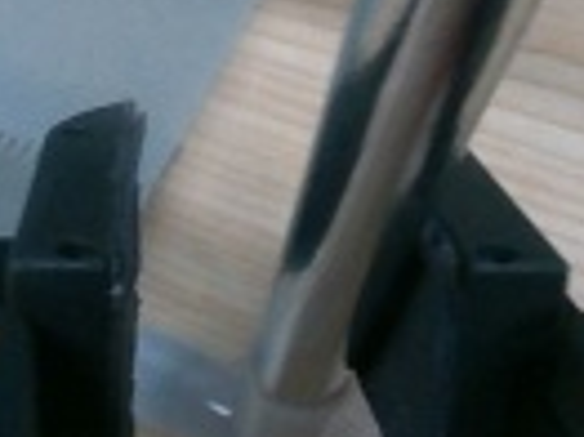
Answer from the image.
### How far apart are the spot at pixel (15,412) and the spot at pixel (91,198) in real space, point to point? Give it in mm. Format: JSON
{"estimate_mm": 25}

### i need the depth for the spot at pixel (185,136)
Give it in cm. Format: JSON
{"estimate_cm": 14.7}

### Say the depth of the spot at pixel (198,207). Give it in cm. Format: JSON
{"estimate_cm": 14.2}

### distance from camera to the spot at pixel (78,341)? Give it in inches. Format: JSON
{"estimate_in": 2.9}

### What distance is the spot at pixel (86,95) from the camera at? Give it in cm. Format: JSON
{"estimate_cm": 14.5}

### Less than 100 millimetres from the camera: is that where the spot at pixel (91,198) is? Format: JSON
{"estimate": true}

